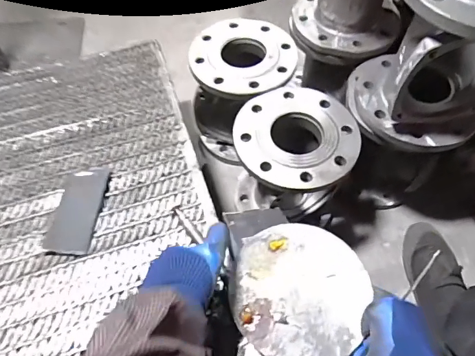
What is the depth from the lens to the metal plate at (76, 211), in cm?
56.8
